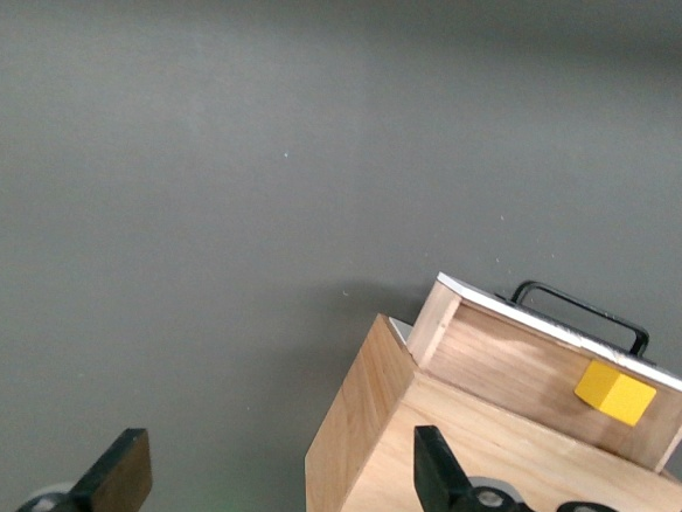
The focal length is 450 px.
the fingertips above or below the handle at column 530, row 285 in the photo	Below.
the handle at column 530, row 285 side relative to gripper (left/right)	Right.
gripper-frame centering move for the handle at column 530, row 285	243 mm right and 34 mm up.
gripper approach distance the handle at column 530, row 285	321 mm.
